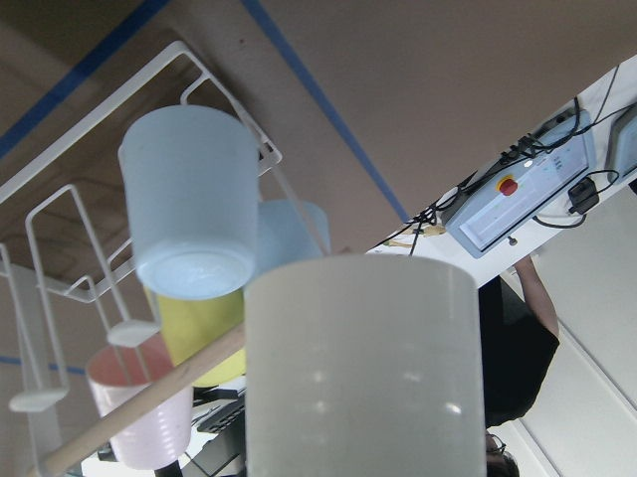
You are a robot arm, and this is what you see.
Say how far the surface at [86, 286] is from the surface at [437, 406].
40.5 centimetres

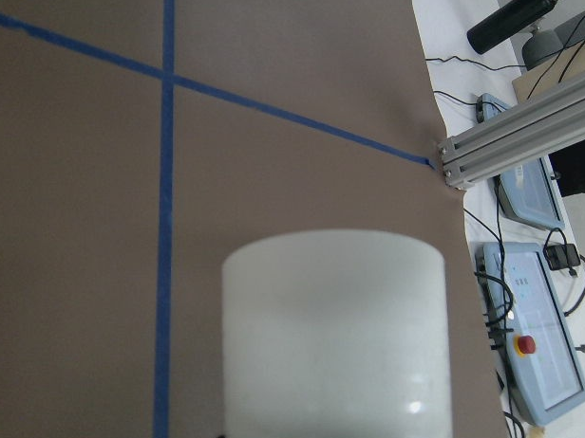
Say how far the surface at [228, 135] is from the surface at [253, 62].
9.4 centimetres

